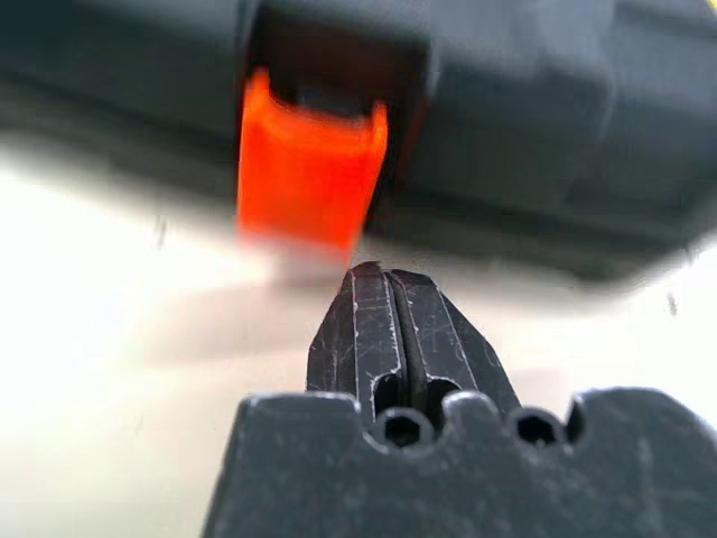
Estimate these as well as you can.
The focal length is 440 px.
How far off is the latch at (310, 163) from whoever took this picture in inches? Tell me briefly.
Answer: Close to 3.4 inches.
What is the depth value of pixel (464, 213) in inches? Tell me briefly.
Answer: 4.3 inches, roughly.
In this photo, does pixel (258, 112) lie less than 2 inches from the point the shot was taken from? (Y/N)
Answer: N.
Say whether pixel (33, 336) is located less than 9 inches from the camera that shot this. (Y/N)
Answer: Y.
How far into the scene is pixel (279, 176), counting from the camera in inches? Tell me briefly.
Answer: Around 3.5 inches.
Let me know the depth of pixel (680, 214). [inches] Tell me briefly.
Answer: About 4.5 inches from the camera.
